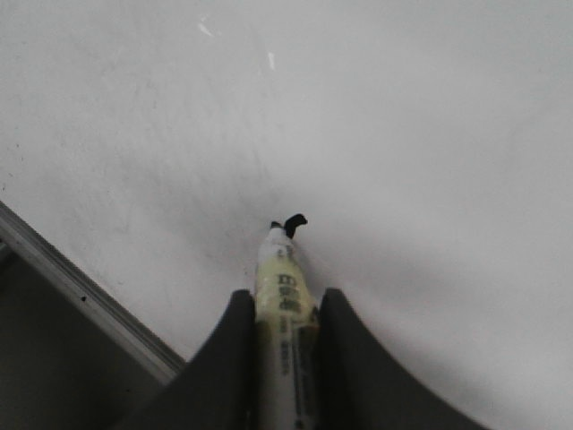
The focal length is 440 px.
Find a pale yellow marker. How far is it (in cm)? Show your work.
Pixel: (287, 322)
Edges: (256, 326), (318, 326)
Size in pixels = 318 − 256 = 62 px
Real size ≈ 1.4 cm
Distance from the camera = focal length × real size ÷ size in pixels = 440 × 1.4 ÷ 62 = 9.9 cm
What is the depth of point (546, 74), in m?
0.132
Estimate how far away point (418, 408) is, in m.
0.066
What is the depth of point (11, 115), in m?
0.247
